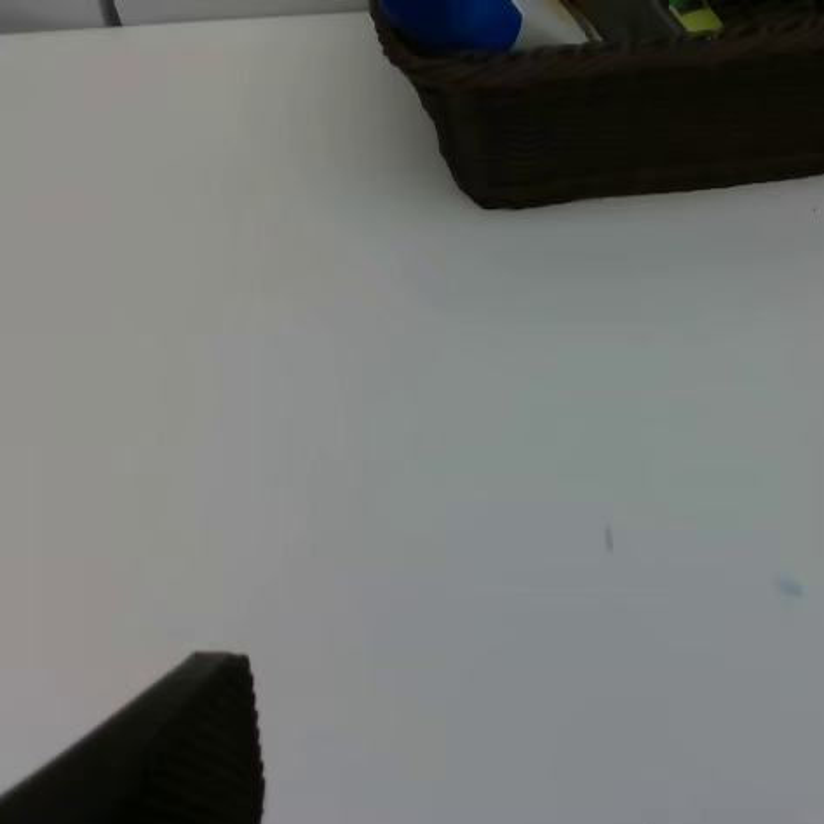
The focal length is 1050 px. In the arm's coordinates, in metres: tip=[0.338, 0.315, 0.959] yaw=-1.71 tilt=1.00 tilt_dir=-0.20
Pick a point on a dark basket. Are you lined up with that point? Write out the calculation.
Dark basket: pixel (697, 122)
Spot straight below the gripper: below the picture
Gap right in the picture ≈ 0.082 m
Gap up in the picture ≈ 0.358 m
Picture right, in the arm's axes = (cos(yaw), sin(yaw)) = (cos(-1.71), sin(-1.71)) = (-0.139, -0.990)
Picture up, in the arm's axes = (-sin(yaw), cos(yaw)) = (0.990, -0.139)
Move = gap right · picture right + gap up · picture up = 0.082 · (-0.139, -0.990) + 0.358 · (0.990, -0.139) = (0.343, -0.131) m
Goal = tip + move = (0.338, 0.315) + (0.343, -0.131) = (0.681, 0.184) m
Length of the move = √(0.343² + (-0.131)²) = 0.367 m
Lined up (within 0.02 m)? 0.367 ≥ 0.02, so no
